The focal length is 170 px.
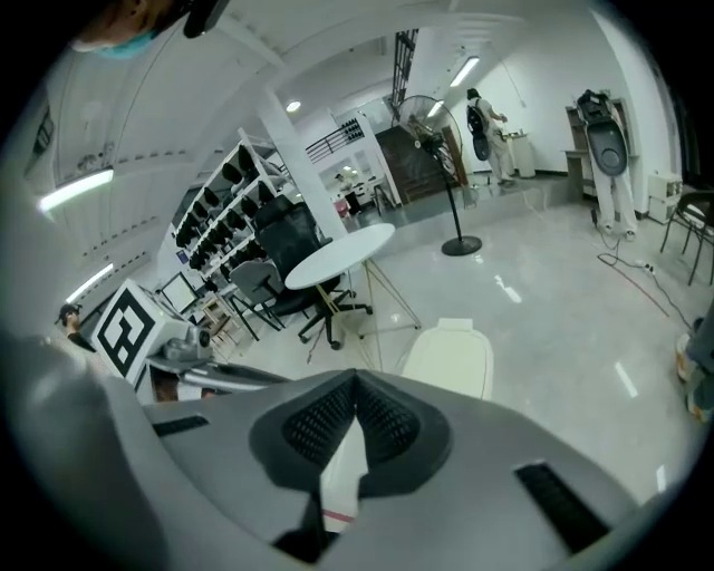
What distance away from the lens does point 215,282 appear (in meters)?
2.206

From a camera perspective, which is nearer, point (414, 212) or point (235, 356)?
point (235, 356)

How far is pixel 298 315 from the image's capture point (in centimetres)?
185.1

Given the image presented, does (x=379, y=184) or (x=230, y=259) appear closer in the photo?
(x=230, y=259)

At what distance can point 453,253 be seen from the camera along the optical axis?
4.836ft

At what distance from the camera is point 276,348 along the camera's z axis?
58.12 inches

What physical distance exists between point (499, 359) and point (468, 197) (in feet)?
7.407

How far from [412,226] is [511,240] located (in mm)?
1086

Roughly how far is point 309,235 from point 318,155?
691.4 centimetres

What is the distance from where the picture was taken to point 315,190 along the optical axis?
5.713 ft

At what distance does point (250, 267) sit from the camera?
4.047 ft

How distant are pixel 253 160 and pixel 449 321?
74.96 inches

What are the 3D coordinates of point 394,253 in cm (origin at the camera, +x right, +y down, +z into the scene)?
(44.3, -41.6, 212.0)

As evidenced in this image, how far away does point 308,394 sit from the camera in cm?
7.9

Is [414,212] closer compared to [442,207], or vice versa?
[442,207]

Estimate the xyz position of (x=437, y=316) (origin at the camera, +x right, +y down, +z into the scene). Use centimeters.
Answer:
(50.0, 19.4, 101.8)

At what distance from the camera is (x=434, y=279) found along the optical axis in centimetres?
133.3
